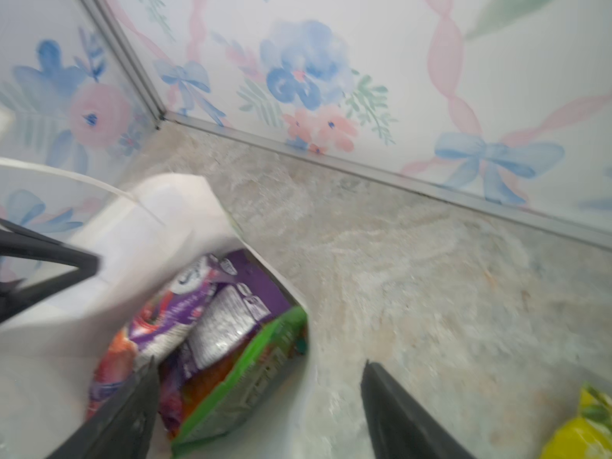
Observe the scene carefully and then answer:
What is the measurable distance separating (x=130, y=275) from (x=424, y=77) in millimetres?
420

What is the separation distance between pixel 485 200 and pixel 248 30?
0.47 meters

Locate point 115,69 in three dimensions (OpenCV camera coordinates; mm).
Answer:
(-410, -325, 498)

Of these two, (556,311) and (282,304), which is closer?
(282,304)

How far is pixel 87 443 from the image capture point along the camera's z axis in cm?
5.2

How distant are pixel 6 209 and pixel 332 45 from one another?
1.987ft

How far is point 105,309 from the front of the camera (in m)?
0.21

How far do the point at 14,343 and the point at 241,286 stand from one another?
178mm

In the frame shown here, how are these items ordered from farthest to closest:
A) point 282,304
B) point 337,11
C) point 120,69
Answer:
point 120,69 > point 337,11 > point 282,304

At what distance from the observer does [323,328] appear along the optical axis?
1.306 ft

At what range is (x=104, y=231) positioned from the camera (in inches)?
7.24

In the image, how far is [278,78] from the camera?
0.44m

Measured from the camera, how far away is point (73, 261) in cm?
17.1

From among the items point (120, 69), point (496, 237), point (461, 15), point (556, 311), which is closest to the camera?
point (461, 15)

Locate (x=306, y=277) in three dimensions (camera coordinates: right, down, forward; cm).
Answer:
(-0.3, 7.4, 43.0)

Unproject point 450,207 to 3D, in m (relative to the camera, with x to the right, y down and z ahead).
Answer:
(0.234, -0.034, 0.480)

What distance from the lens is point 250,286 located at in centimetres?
25.1

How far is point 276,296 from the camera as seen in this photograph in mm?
246

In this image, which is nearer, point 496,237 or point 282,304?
point 282,304

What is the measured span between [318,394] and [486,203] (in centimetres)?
39.8

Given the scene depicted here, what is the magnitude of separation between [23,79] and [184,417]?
0.56 meters

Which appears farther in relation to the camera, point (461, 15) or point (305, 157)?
point (305, 157)

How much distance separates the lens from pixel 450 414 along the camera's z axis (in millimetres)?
361
